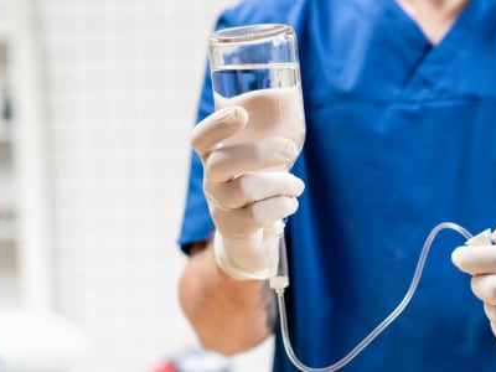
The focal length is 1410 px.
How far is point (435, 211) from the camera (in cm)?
144.2
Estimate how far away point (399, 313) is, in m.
1.445
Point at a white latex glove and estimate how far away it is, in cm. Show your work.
Position in the image: (246, 194)
Edges: (232, 107), (259, 278)
Size in the image = sqrt((259 - 232)^2 + (278 - 107)^2) = 173 px
Physical size: about 15.0 cm
Distance = focal length * physical size / size in the image = 1410 * 15.0 / 173 = 122.3 cm
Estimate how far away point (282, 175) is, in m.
1.223
